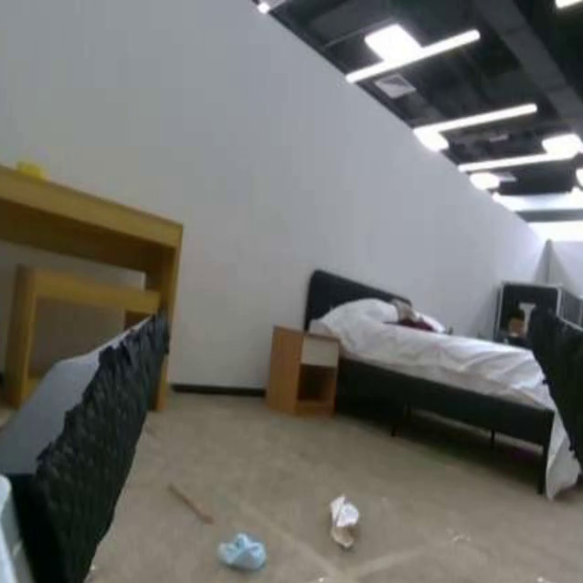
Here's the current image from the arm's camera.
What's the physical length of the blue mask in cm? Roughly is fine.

12 centimetres

